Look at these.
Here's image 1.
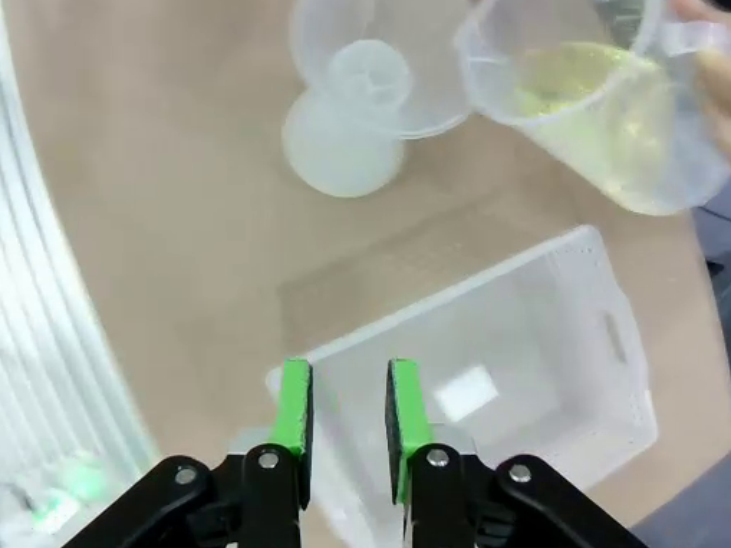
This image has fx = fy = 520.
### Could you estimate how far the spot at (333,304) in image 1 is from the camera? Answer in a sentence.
Judging by eye, the spot at (333,304) in image 1 is 17.6 in from the camera.

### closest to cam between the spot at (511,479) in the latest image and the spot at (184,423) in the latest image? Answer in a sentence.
For the spot at (511,479) in the latest image versus the spot at (184,423) in the latest image, closer to the camera is the spot at (511,479) in the latest image.

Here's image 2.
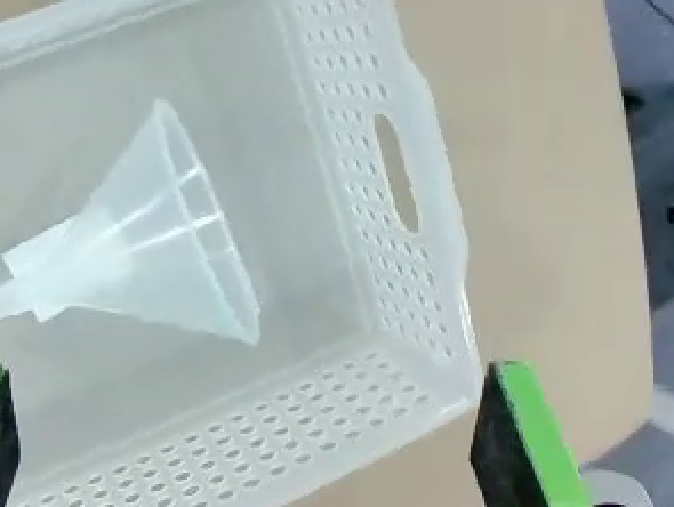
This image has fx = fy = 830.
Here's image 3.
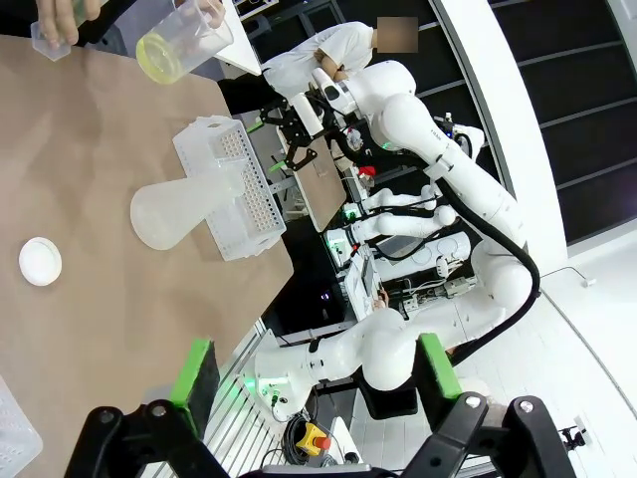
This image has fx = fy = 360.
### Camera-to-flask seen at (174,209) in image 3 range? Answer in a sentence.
The depth at the flask seen at (174,209) in image 3 is 18.9 in.

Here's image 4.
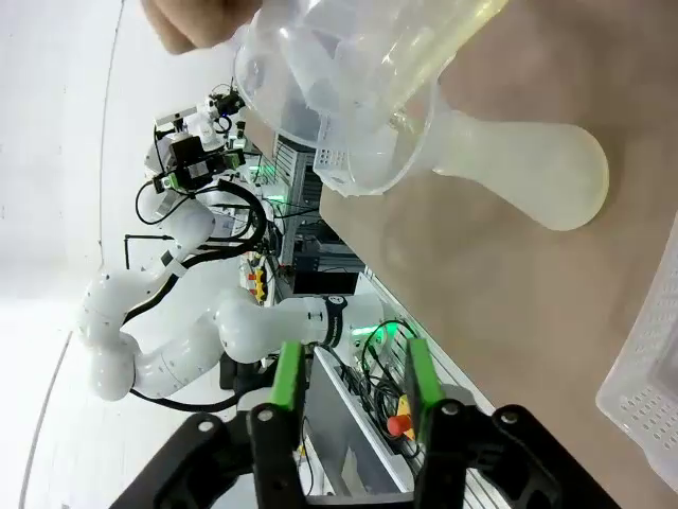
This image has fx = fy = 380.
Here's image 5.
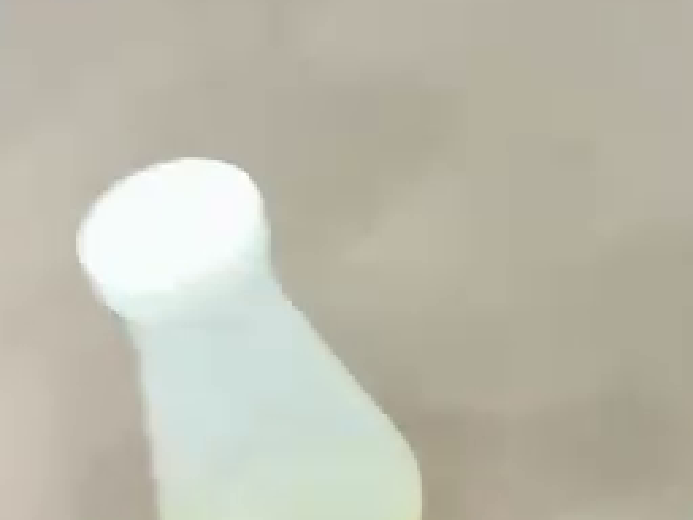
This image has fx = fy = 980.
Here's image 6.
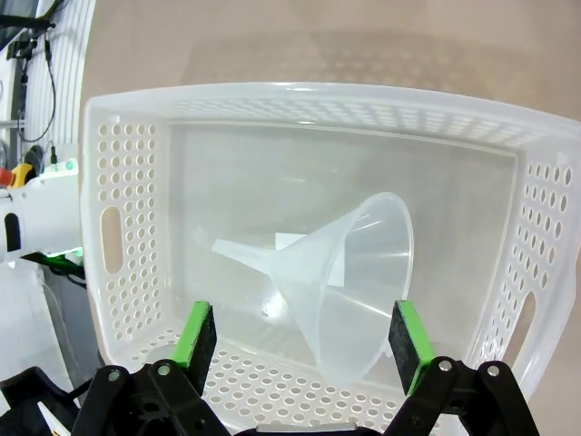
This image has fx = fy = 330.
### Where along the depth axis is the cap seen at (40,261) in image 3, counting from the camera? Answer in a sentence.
From the lens, the cap seen at (40,261) in image 3 is about 12.2 in away.

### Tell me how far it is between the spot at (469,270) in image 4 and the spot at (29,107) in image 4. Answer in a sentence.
The distance from the spot at (469,270) in image 4 to the spot at (29,107) in image 4 is 201.5 in.

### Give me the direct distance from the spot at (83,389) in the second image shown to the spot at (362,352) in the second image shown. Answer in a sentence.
The 3D distance between the spot at (83,389) in the second image shown and the spot at (362,352) in the second image shown comes to 5.3 in.

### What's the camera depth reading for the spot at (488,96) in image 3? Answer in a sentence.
The camera is separated from the spot at (488,96) in image 3 by 145.0 in.

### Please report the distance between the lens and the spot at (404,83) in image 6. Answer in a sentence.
The distance between the lens and the spot at (404,83) in image 6 is 7.2 in.

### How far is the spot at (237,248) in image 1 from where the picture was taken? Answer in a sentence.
From the lens, the spot at (237,248) in image 1 is about 17.1 in away.

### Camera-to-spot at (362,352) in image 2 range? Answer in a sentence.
Judging by eye, the spot at (362,352) in image 2 is 16.1 in from the camera.

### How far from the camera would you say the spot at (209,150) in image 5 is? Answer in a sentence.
In camera coordinates, the spot at (209,150) in image 5 has a depth of 22.6 in.

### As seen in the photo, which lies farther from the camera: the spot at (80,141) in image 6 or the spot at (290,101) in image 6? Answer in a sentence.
Ranking the spot at (80,141) in image 6 and the spot at (290,101) in image 6 by depth, the farther comes out as the spot at (80,141) in image 6.

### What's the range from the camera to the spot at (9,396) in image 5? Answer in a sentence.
The distance from the camera to the spot at (9,396) in image 5 is 18.3 in.

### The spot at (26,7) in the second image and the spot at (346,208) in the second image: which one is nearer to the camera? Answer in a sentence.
The nearer to the camera, of the spot at (26,7) in the second image and the spot at (346,208) in the second image, is the spot at (26,7) in the second image.

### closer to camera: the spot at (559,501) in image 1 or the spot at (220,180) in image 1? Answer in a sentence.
Of the spot at (559,501) in image 1 and the spot at (220,180) in image 1, the shallower in depth is the spot at (559,501) in image 1.

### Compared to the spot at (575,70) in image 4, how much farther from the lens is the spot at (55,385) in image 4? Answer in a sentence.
Along the viewing axis, the spot at (55,385) in image 4 lies beyond the spot at (575,70) in image 4 by 85.8 in.

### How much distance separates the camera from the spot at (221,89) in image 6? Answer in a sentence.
Relative to the camera, the spot at (221,89) in image 6 sits at a depth of 5.7 in.

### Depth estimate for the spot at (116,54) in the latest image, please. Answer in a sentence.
The range from the camera to the spot at (116,54) in the latest image is 10.4 in.

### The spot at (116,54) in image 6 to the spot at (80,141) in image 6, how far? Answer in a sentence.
From the spot at (116,54) in image 6 to the spot at (80,141) in image 6 it is 4.0 in.

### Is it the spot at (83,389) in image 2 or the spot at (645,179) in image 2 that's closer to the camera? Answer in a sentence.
When the spot at (83,389) in image 2 and the spot at (645,179) in image 2 are compared by distance to the camera, the closer is the spot at (83,389) in image 2.

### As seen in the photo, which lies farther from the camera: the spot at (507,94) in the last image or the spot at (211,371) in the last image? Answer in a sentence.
For the spot at (507,94) in the last image versus the spot at (211,371) in the last image, the deeper object is the spot at (211,371) in the last image.

